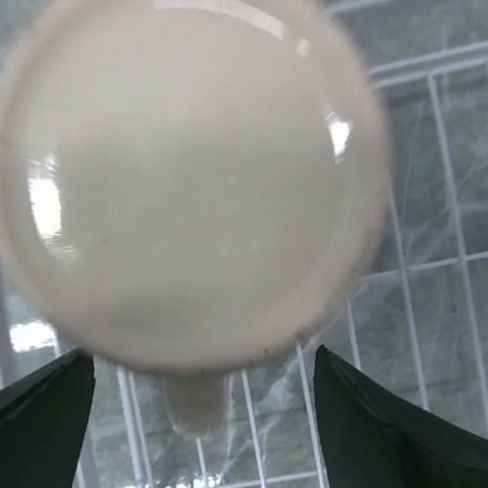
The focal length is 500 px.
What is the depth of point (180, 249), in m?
0.09
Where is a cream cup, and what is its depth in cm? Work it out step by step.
Pixel: (185, 190)
Endpoints: (28, 27), (339, 302)
Span in the image = √((339 − 28)² + (302 − 27)²) = 415 px
Actual span ≈ 7.6 cm
Distance = focal length × actual span / span in the image = 500 × 7.6 / 415 = 9.2 cm
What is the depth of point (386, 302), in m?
0.27
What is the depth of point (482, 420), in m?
0.27
